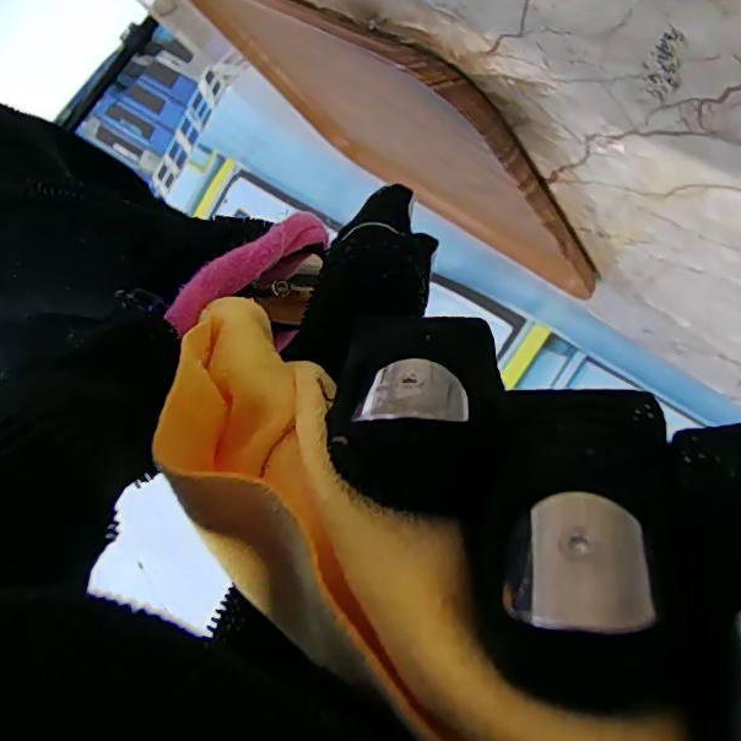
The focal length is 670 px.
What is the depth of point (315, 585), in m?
0.069
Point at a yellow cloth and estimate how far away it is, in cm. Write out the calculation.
Location: (351, 571)
Edges: (313, 658), (447, 520)
Size in the image = √((447 − 313)² + (658 − 520)²) = 192 px
True size ≈ 1.9 cm
Depth = focal length × true size / size in the image = 670 × 1.9 / 192 = 6.6 cm
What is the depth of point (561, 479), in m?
0.062
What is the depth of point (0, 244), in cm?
13.5
